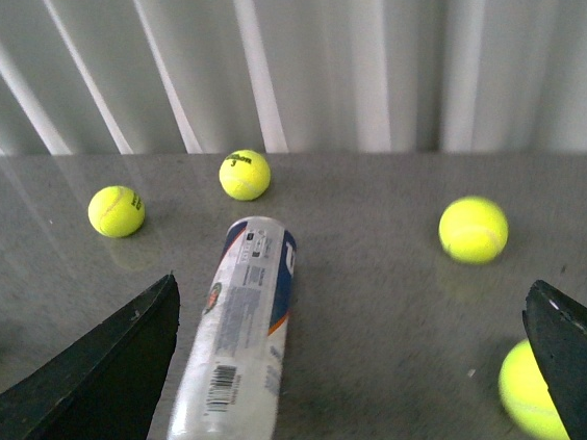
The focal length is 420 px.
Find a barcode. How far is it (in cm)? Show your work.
Location: (219, 397)
Edges: (217, 410), (224, 365)
Size in the image = sqrt((224 - 217)^2 + (410 - 365)^2) = 46 px
True size ≈ 3.1 cm
Depth = focal length * true size / size in the image = 420 * 3.1 / 46 = 28.3 cm
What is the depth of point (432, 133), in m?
0.64
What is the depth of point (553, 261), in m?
0.43
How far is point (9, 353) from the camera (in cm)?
43.3
